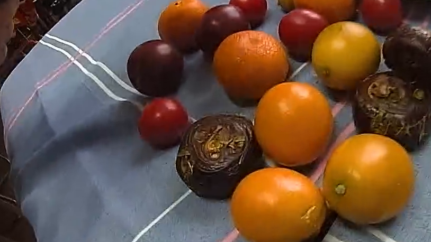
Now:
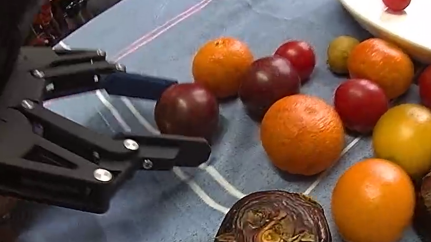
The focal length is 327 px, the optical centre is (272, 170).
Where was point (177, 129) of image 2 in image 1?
[145, 81]
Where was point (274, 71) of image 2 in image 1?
[225, 16]
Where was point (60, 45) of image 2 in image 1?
[46, 36]
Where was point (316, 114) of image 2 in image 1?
[258, 43]
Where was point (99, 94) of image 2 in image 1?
[83, 69]
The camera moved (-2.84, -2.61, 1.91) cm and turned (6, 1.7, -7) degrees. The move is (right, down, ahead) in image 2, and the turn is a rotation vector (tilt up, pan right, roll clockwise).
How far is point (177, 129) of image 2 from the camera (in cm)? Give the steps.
Match in image 1: (145, 81)
Lens distortion: too large to triangulate
Estimated depth ≈ 18.9 cm
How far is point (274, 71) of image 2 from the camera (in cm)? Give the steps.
Match in image 1: (225, 16)
Lens distortion: too large to triangulate
Estimated depth ≈ 18.9 cm
